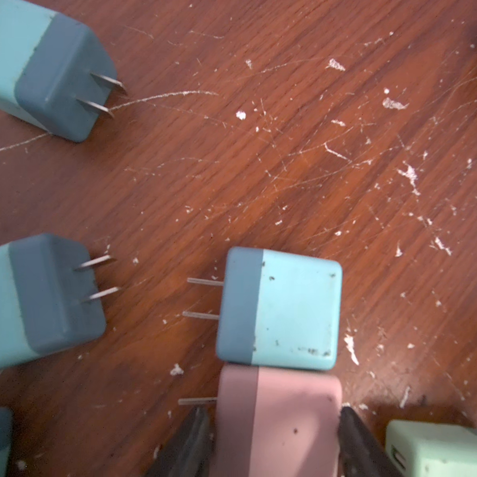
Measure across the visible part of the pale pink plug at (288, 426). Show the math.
Real size ≈ 3.9 cm
Opposite edges: (215, 420), (337, 431)
Size in the image = √((337 − 215)² + (431 − 420)²) = 122 px
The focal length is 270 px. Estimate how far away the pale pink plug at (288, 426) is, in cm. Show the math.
Distance from the camera = focal length × real size / size in the image = 270 × 3.9 / 122 = 8.6 cm
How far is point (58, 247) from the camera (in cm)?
10.2
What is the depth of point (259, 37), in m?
0.140
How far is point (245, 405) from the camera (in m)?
0.087
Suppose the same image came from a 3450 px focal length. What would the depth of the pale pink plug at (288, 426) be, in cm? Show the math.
Distance from the camera = focal length × real size / size in the image = 3450 × 3.9 / 122 = 110.3 cm
